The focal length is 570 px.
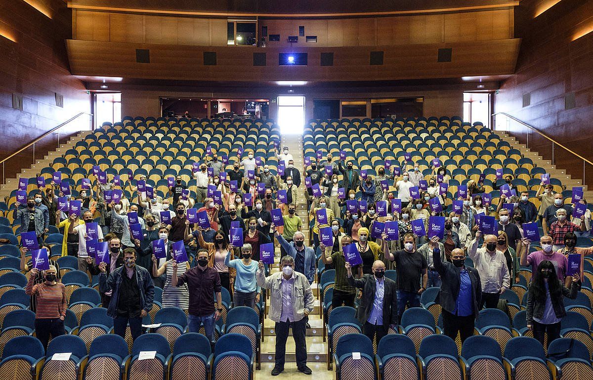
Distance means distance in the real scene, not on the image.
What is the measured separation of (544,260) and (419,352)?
1.60m

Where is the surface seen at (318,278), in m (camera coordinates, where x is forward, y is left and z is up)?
(7.93, -0.31, -1.24)

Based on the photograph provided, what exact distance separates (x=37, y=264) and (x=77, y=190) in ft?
16.7

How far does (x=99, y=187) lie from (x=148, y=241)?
3.15 metres

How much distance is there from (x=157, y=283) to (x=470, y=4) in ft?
45.5

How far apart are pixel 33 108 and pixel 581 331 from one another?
527 inches

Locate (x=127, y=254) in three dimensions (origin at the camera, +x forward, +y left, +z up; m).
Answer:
(5.66, 1.70, -0.64)

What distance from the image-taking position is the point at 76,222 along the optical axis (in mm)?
8125

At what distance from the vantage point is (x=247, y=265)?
6.30 metres

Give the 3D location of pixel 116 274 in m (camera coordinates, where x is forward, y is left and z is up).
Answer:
(5.71, 1.81, -0.85)

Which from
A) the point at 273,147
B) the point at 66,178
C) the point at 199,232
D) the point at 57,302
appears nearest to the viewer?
the point at 57,302

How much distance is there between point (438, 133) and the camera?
51.2ft

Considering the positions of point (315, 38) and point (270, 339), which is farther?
point (315, 38)

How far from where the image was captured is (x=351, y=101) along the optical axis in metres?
19.3

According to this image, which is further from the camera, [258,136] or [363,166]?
[258,136]

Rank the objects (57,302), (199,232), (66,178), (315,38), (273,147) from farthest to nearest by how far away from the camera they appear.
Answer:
(315,38) > (273,147) > (66,178) > (199,232) > (57,302)

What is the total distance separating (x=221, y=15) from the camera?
1819 cm

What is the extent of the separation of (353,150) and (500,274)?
8203mm

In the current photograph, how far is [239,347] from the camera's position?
18.0 ft

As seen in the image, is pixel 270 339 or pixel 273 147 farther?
pixel 273 147

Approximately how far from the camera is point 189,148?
14.1 meters

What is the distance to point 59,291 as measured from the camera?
590 cm

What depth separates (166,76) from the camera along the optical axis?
17.3 meters
